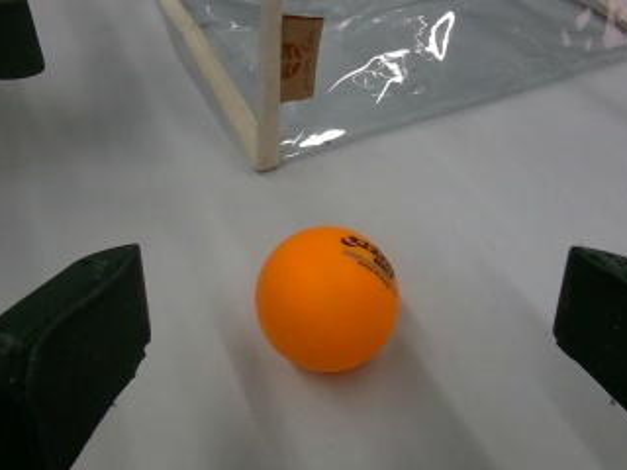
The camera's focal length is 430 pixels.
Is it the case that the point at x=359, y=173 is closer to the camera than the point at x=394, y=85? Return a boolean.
True

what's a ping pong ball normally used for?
It's hit back and forth with paddles in a game of table tennis.

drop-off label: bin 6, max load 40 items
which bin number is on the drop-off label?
The drop-off label says bin 6.

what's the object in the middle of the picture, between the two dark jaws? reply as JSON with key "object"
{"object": "orange ping pong ball"}

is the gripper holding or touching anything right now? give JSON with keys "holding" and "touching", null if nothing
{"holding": null, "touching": null}

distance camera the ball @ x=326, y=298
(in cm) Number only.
10.2

